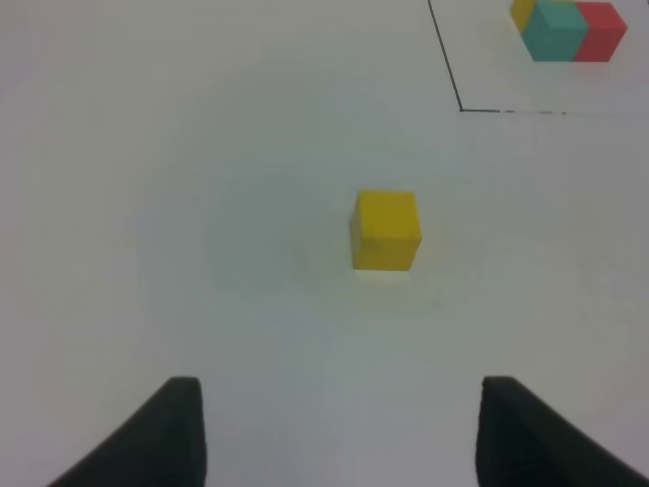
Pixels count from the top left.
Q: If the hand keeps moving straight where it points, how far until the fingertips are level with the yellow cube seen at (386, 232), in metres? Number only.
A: 0.26
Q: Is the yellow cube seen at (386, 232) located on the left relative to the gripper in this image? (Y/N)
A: N.
